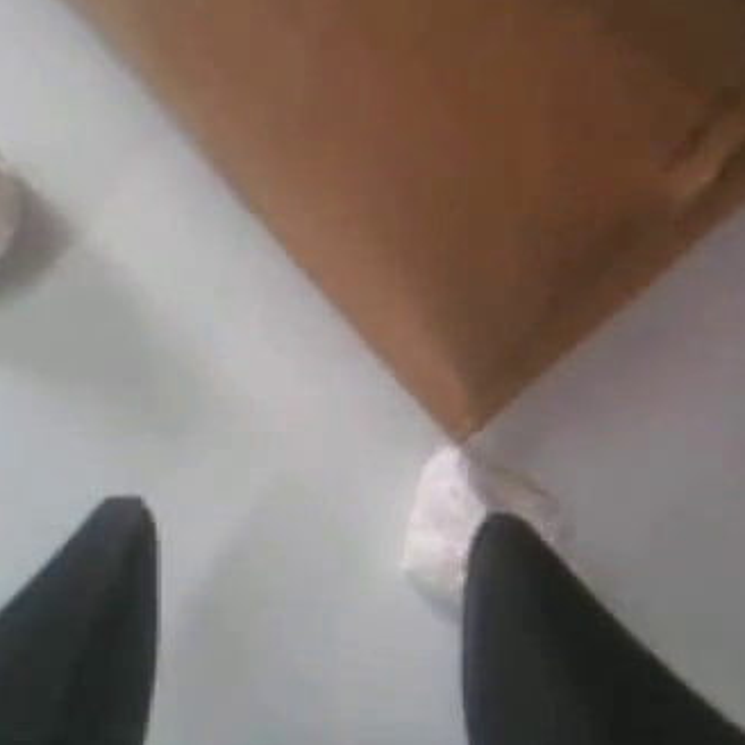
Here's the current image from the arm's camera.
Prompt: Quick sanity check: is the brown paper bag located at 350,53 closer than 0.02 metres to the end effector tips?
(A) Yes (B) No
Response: B

